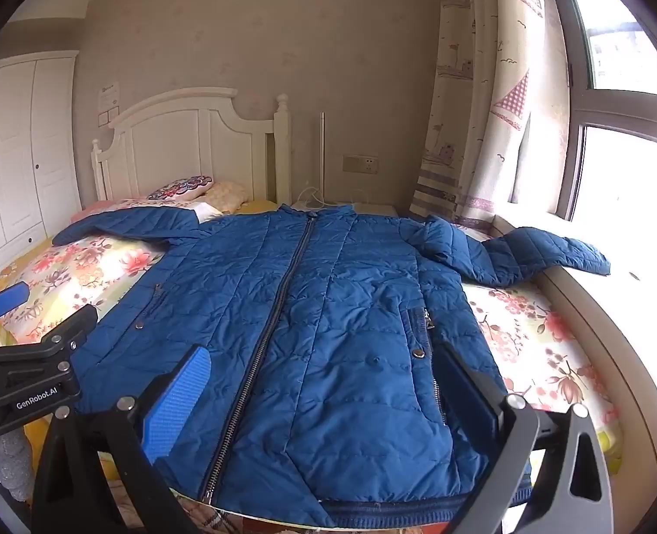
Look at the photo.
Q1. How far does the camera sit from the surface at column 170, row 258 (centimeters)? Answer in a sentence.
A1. From the lens, the surface at column 170, row 258 is about 41.7 centimeters away.

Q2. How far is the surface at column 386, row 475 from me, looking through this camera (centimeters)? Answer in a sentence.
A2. The distance between the lens and the surface at column 386, row 475 is 13.3 centimeters.

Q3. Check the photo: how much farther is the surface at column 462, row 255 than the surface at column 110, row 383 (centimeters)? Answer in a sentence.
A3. Along the optical axis, the surface at column 462, row 255 is offset behind the surface at column 110, row 383 by 25.4 centimeters.

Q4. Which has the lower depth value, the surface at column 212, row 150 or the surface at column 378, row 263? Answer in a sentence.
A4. The nearer to the camera, of the surface at column 212, row 150 and the surface at column 378, row 263, is the surface at column 378, row 263.

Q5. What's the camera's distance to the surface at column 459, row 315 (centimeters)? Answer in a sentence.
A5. The camera sees the surface at column 459, row 315 at a depth of 29.9 centimeters.

